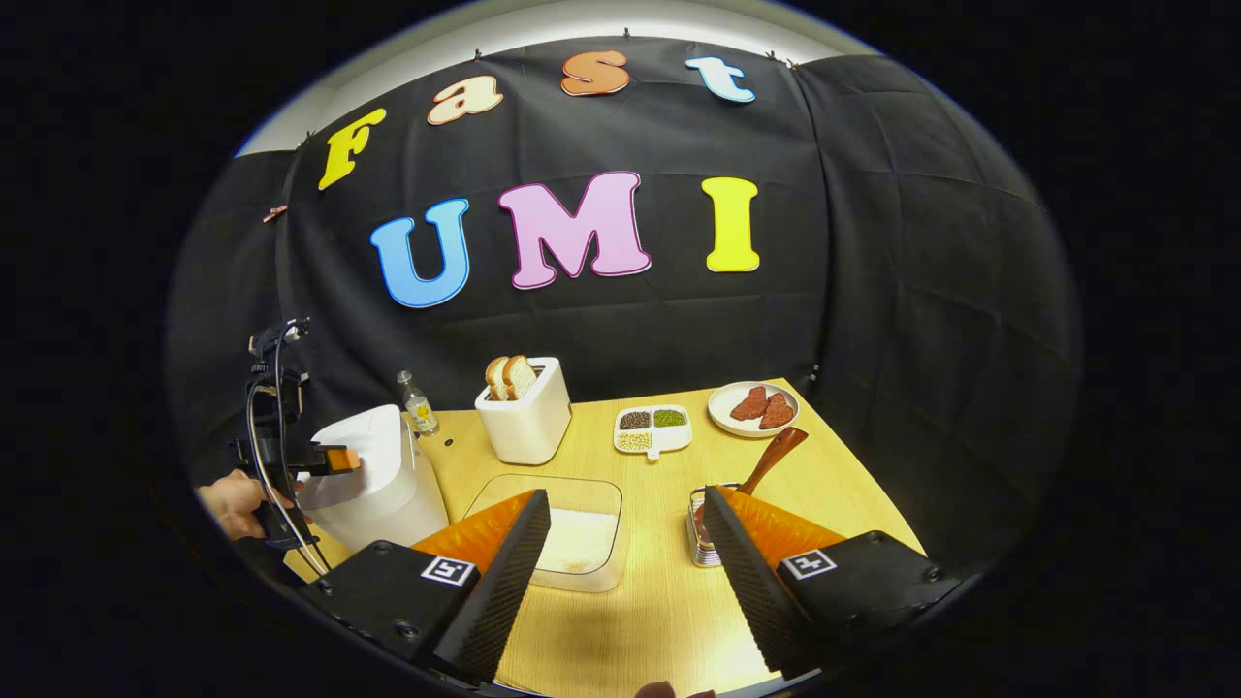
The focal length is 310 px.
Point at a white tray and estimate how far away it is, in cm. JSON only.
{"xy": [652, 429], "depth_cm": 61.4}
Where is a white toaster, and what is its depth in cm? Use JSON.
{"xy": [528, 423], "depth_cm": 52.1}
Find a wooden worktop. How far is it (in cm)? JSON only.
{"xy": [669, 582], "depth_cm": 28.6}
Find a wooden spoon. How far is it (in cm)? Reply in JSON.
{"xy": [771, 456], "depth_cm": 30.1}
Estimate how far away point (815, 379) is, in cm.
91.8
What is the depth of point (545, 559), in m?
0.33
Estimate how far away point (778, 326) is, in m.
0.86
